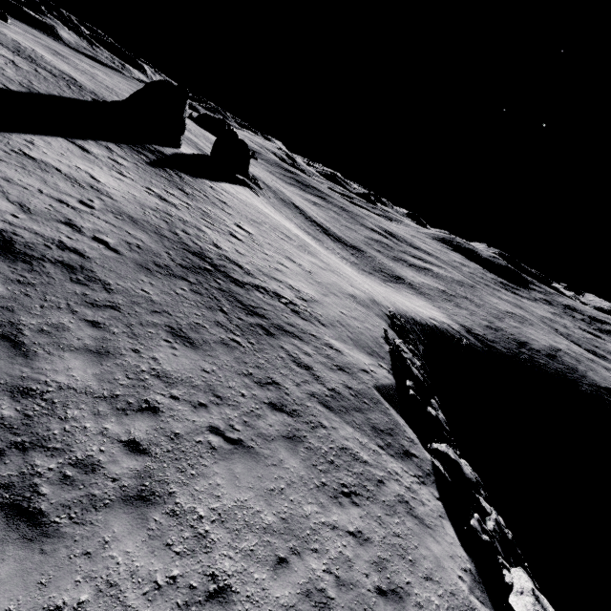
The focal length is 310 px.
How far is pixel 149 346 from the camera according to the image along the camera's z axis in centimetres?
934

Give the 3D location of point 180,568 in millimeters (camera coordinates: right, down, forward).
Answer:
(-2210, 4665, 5418)

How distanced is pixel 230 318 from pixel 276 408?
461cm

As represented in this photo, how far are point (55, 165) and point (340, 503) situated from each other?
20.5 meters

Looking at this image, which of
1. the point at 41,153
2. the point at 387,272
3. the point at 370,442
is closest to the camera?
the point at 370,442

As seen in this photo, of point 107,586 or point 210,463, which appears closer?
point 107,586

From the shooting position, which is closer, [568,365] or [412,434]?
[412,434]

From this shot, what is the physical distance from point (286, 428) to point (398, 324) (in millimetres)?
20338

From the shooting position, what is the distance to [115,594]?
15.7ft

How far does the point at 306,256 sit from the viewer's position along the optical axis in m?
28.8

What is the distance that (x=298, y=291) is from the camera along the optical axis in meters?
19.0

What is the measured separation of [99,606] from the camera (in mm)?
4605

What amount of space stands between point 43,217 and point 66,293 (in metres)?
4.89

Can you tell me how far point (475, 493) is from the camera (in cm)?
1156

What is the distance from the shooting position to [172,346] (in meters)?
9.82

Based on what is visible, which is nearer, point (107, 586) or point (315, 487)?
point (107, 586)

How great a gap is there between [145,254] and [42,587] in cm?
1143

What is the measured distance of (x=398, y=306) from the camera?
134 feet

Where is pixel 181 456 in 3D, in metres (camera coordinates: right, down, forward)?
(-2.87, 3.51, 7.09)

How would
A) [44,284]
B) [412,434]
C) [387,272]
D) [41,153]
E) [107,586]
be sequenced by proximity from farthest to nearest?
[387,272] > [41,153] > [412,434] > [44,284] > [107,586]

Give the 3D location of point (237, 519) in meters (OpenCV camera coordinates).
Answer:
(-1.46, 4.58, 6.52)

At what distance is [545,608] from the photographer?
7.88 m

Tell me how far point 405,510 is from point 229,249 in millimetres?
15546
